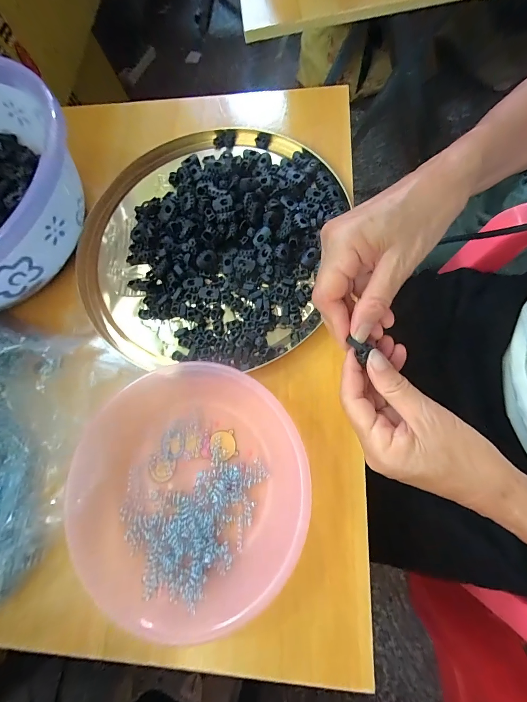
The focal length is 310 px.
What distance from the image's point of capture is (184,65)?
1061 mm

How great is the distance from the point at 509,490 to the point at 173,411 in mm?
257

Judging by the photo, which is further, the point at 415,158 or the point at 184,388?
the point at 415,158

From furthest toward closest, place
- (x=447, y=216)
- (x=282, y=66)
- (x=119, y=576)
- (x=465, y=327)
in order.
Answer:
(x=282, y=66) > (x=465, y=327) > (x=119, y=576) > (x=447, y=216)

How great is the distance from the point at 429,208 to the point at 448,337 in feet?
0.81

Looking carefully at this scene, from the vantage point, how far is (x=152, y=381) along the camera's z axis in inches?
11.06

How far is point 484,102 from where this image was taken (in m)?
0.82

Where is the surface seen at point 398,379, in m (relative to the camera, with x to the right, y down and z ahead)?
(0.096, 0.018, 0.214)

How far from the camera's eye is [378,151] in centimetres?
90.7

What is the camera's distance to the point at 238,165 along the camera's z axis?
0.33m

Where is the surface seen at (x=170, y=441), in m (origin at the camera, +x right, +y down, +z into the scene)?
(-0.083, 0.081, 0.294)

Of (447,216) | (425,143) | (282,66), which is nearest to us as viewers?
(447,216)

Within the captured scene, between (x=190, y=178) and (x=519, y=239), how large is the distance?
387mm

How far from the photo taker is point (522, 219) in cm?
31.9

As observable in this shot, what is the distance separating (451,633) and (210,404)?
56.2 centimetres

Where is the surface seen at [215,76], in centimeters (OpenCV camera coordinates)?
(-18.4, -108.2, 114.3)

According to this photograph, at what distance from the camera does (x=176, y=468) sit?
28.8 centimetres

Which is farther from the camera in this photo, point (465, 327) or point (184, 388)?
point (465, 327)

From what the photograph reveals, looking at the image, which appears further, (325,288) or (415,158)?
(415,158)

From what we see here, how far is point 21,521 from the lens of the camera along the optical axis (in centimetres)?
28.1

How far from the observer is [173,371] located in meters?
0.28

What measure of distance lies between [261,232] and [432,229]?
0.17 metres

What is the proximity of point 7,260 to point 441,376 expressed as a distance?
18.47 inches
